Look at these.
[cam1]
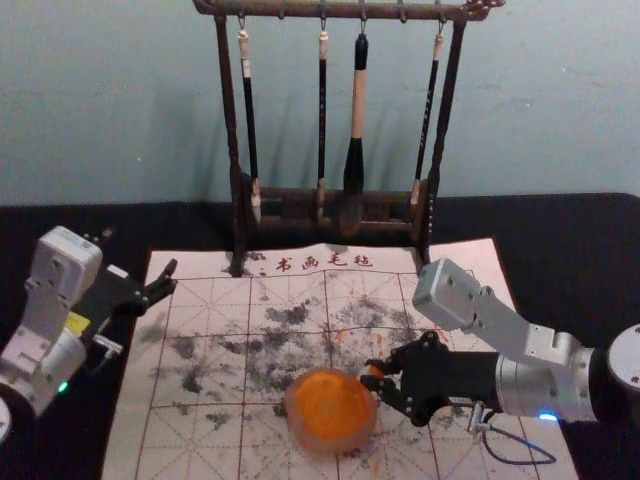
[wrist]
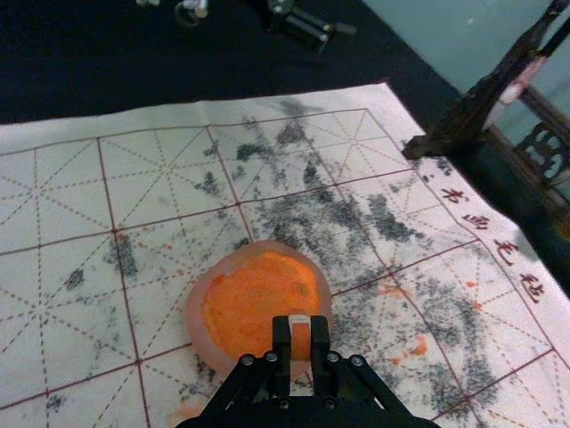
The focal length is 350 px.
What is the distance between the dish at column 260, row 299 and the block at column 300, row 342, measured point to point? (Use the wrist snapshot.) around 9.5 cm
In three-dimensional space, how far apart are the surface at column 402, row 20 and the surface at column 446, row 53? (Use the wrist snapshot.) around 10.7 cm
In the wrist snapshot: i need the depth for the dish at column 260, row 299 around 24.0 cm
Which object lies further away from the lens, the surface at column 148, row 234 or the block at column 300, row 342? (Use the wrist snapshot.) the surface at column 148, row 234
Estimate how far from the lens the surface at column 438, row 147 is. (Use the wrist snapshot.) around 37.9 cm
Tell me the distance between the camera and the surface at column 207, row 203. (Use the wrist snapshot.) around 29.5 cm
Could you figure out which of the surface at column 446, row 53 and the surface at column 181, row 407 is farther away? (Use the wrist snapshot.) the surface at column 446, row 53
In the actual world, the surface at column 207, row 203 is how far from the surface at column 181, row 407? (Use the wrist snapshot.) around 15.2 cm
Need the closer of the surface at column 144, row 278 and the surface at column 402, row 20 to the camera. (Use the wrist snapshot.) the surface at column 144, row 278
